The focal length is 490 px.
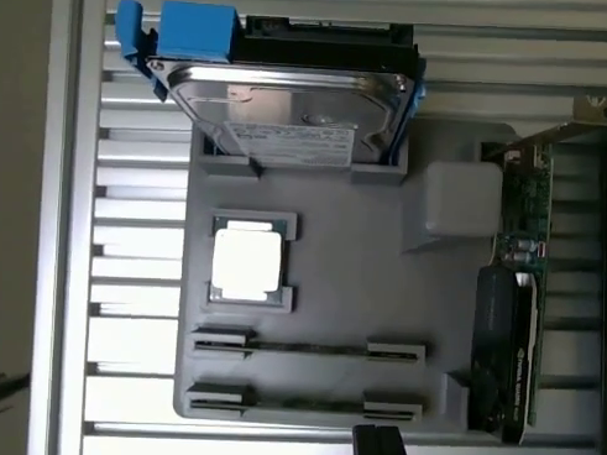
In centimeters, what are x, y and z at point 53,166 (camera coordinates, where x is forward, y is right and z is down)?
(34.6, -17.0, -4.1)

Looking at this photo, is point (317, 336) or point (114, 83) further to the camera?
point (114, 83)

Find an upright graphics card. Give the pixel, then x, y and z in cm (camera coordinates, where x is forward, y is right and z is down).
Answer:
[506,327], at (24.3, 10.5, 5.2)

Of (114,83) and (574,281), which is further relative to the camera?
(114,83)

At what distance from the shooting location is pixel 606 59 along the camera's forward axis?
332 millimetres

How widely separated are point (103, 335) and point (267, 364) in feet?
0.376

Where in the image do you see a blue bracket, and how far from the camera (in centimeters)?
(198, 30), 17.8 centimeters

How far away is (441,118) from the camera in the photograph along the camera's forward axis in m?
0.334

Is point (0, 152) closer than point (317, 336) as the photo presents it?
No

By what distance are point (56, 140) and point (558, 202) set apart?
0.347 meters

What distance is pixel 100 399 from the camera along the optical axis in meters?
0.330

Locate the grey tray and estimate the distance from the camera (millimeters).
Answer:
(339,302), 316 millimeters

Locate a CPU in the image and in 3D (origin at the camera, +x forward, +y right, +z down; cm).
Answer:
[249,262], at (31.0, -3.4, 2.3)

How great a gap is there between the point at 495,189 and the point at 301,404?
197 mm

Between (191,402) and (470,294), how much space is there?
188 mm

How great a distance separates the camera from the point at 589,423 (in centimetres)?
30.5

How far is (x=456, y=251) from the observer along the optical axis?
314 mm

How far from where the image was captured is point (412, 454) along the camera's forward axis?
12.27 inches

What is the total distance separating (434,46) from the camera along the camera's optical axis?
1.123 feet

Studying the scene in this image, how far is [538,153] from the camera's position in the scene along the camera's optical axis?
9.57 inches

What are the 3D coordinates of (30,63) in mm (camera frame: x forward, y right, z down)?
(1299, -689, -413)
